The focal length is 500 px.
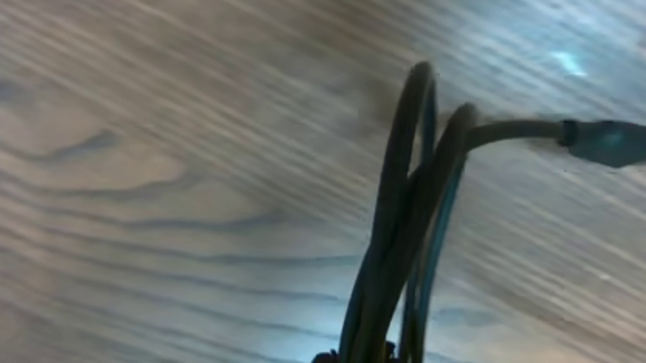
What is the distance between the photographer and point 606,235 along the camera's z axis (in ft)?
0.501

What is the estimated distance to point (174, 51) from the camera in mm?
165

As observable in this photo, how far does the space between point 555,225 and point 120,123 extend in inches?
5.75

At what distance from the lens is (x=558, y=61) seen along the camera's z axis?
0.476 ft

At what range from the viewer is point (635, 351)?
158 millimetres

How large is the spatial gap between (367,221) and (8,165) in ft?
0.415

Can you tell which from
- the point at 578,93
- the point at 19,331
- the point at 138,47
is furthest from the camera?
the point at 19,331

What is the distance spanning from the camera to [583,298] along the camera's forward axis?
15.8 centimetres

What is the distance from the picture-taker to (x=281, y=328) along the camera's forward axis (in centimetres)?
17.9

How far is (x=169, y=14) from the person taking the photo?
6.42 inches

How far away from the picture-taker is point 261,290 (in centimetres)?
17.8

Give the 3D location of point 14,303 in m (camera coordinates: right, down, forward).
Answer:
(-0.115, 0.046, 0.196)

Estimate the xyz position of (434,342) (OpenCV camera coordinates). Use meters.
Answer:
(0.039, 0.056, 0.170)

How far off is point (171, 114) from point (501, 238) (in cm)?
11.5

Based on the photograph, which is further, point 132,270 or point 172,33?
point 132,270

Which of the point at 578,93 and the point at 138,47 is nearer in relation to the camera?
the point at 578,93

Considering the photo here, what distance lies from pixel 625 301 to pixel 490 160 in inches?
2.60

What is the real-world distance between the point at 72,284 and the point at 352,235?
106mm

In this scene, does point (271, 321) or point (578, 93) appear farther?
point (271, 321)

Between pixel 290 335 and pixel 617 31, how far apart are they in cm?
14.4

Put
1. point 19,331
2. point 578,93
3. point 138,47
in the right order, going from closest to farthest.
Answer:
point 578,93, point 138,47, point 19,331

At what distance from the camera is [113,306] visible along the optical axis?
189 millimetres

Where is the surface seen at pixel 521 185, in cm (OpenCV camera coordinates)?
(6.3, 0.1, 15.4)
